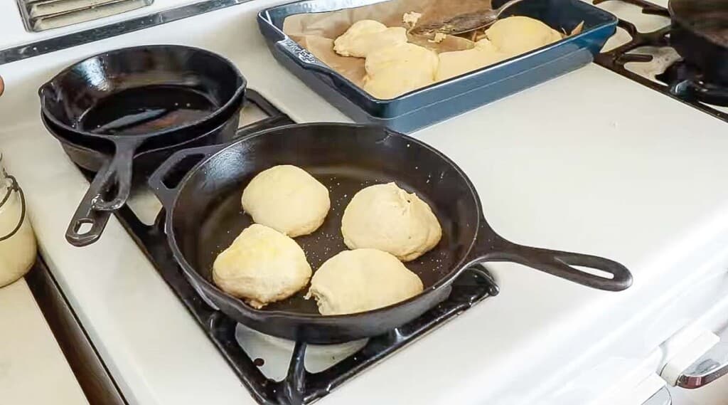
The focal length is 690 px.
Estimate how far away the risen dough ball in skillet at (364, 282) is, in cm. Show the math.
Edges: (305, 298), (417, 275)
Real span ~ 8.6 cm
Span in the image = sqrt((417 - 305)**2 + (298 - 275)**2) = 114 px
Depth = focal length * real span / span in the image = 690 * 8.6 / 114 = 52.1 cm
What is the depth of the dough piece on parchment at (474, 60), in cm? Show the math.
Edges: (435, 77), (504, 55)
Real span ~ 8.4 cm
Span in the image = sqrt((504 - 435)**2 + (77 - 55)**2) = 72 px
Depth = focal length * real span / span in the image = 690 * 8.4 / 72 = 80.5 cm
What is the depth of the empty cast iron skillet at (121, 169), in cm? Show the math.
Edges: (67, 241), (237, 113)
Real span ~ 19.5 cm
Span in the image = sqrt((237 - 67)**2 + (241 - 113)**2) = 213 px
Depth = focal length * real span / span in the image = 690 * 19.5 / 213 = 63.2 cm
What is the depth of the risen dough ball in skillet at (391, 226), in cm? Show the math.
Edges: (341, 226), (441, 226)
Real span ~ 8.5 cm
Span in the image = 441 - 341 = 100 px
Depth = focal length * real span / span in the image = 690 * 8.5 / 100 = 58.6 cm
